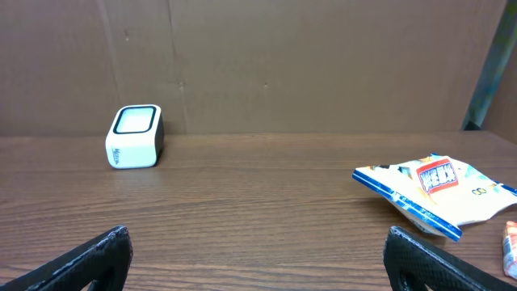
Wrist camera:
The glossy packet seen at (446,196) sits three hundred eighty-two millimetres from the gripper's fingertips.
